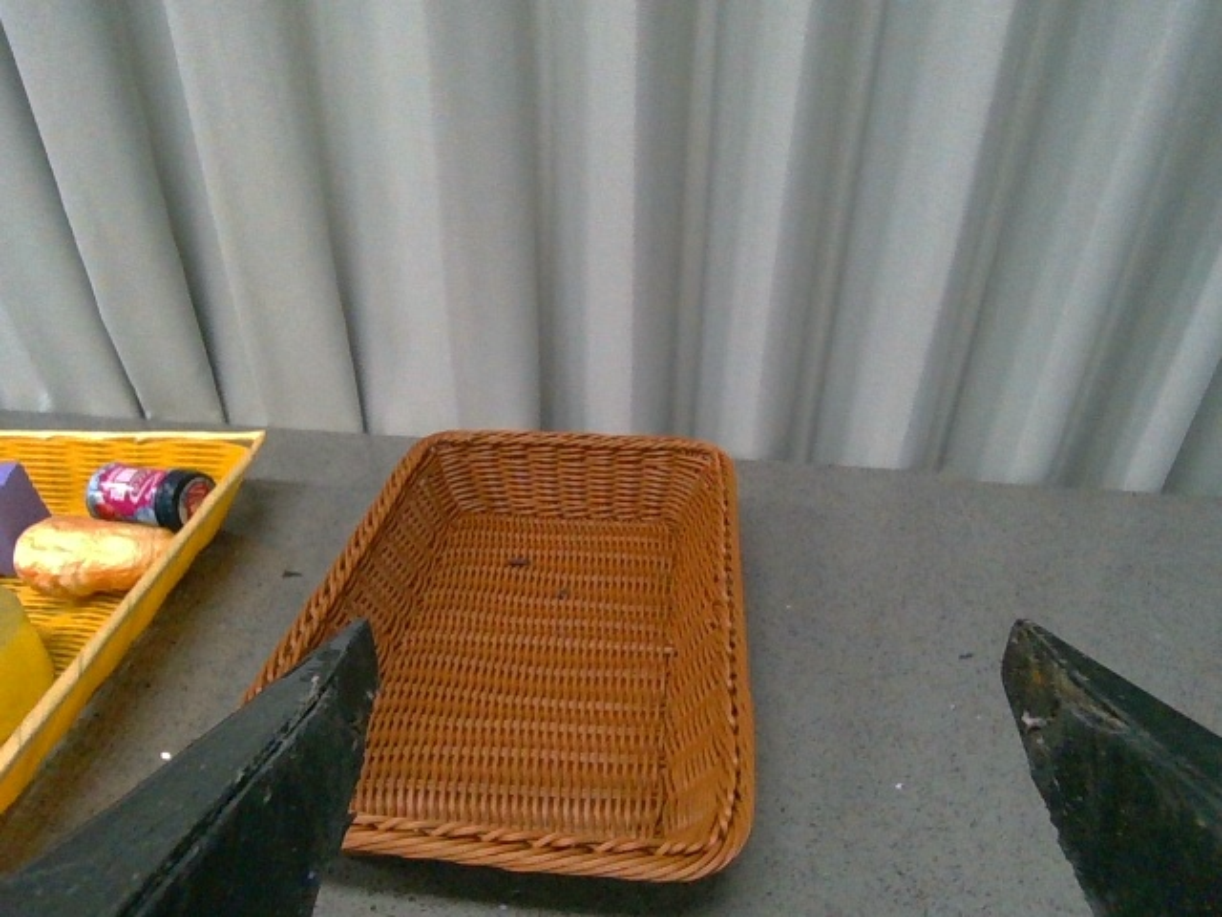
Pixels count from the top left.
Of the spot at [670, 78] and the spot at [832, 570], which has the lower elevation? The spot at [832, 570]
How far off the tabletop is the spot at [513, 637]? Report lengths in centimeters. 1.6 cm
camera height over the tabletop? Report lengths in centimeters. 35.0 cm
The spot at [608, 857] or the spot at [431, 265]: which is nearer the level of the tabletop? The spot at [608, 857]
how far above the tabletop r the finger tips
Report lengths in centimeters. 28.0 cm
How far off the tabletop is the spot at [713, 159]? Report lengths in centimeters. 26.1 cm
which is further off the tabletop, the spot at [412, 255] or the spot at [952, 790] The spot at [412, 255]
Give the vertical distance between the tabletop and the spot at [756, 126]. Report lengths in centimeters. 28.9 cm
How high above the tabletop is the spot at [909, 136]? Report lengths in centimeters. 28.4 cm
